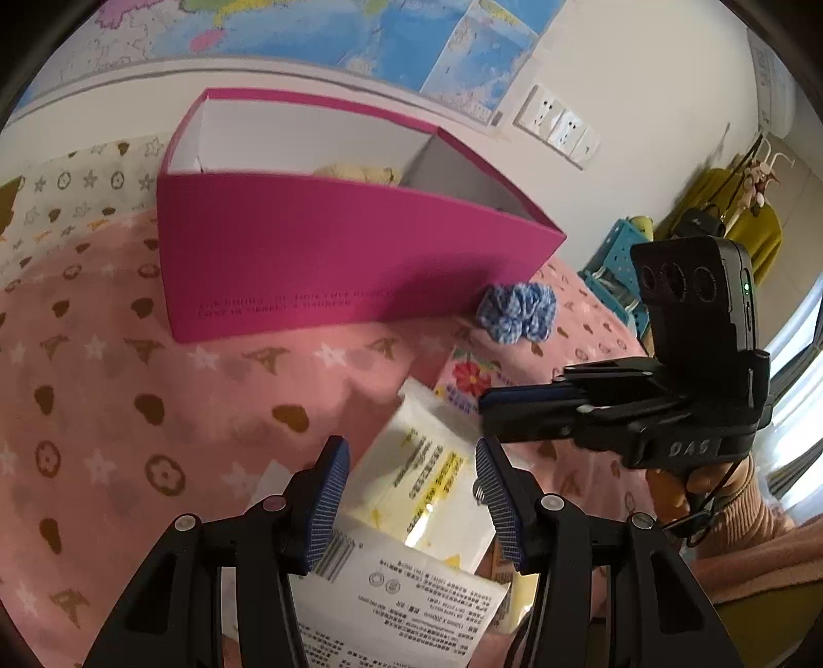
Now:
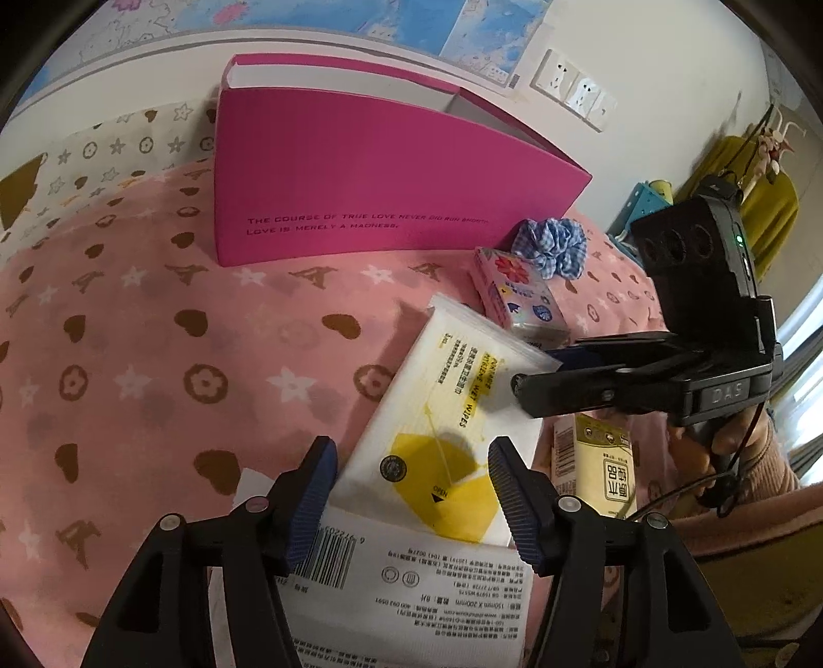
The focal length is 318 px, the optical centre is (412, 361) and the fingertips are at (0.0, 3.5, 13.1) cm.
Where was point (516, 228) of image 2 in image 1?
[481, 293]
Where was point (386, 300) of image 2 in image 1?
[336, 387]
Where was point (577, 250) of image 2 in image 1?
[545, 313]
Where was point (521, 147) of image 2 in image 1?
[490, 217]
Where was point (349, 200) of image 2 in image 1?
[299, 280]
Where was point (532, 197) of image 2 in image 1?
[500, 259]
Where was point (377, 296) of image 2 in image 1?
[328, 383]
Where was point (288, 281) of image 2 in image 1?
[241, 365]
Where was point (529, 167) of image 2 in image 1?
[495, 233]
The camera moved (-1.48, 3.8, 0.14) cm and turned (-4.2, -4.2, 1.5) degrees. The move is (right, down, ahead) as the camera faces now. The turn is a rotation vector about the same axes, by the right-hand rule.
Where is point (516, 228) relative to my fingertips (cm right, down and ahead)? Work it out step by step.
Match in image 1: (481, 293)
Lens distortion: too large to triangulate
Estimated depth ≈ 25.2 cm
Right of the camera ≈ 9.1 cm
Down from the camera ≈ -11.7 cm
Offset = (right, down, depth) - fingertips = (9.1, -11.7, 25.2) - (0.0, 3.5, 13.1) = (9.1, -15.2, 12.1) cm
Would the fingertips close on that exact spot? no
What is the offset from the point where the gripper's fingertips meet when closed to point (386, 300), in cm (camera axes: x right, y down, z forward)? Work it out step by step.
Match in image 1: (336, 387)
Lens distortion: small
Without the rotation = (336, 387) rotated by (4.2, 4.2, -1.5) degrees = (361, 365)
Parallax in y = 365 - 300 = 65 px
Pixels from centre = 365 - 361 = 4 px
Depth = (focal length × move down - pixels from centre × move ahead) / parallax = (318 × 3.8 - 4 × 0.14) / 65 = (1208.4 - 0.56) / 65 = 1207.84 / 65 = 18.6 cm
Right of the camera = (x - centre x) × depth / focal length = (386 - 412) × 18.6 / 318 = -1.5 cm
Down from the camera = (y - centre y) × depth / focal length = (300 - 361) × 18.6 / 318 = -3.6 cm
Offset = (right, down, depth) - fingertips = (-1.5, -3.6, 18.6) - (0.0, 3.5, 13.1) = (-1.5, -7.1, 5.5) cm
Would the fingertips close on that exact spot? no
